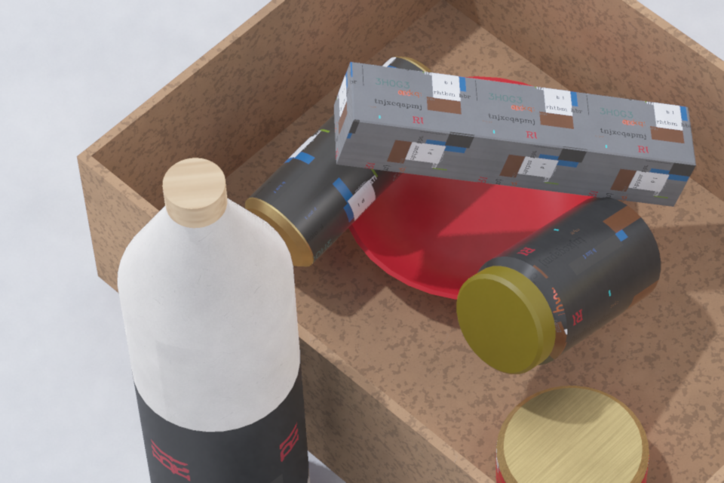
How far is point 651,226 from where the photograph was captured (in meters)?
1.750

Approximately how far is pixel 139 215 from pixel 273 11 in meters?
0.157

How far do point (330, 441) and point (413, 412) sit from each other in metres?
0.067

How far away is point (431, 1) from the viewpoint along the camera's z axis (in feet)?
6.058

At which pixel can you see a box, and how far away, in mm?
[512,135], 1619 mm

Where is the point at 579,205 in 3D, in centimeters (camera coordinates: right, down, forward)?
(12.4, -2.0, 165.9)

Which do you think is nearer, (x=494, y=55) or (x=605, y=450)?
(x=605, y=450)

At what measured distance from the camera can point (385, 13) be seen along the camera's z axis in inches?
71.19

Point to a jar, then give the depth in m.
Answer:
(558, 285), 1.593 m

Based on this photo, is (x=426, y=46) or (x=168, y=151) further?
(x=426, y=46)

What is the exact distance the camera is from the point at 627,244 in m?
1.634

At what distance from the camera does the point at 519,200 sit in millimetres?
1759

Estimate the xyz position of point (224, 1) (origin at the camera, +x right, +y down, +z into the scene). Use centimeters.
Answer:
(-8.8, -15.3, 186.2)

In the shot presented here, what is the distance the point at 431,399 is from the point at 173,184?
13.32 inches

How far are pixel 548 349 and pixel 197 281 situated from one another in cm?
25.6

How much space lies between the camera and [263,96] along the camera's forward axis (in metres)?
1.755

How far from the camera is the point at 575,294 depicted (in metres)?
1.599

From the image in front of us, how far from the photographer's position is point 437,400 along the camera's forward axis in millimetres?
1684
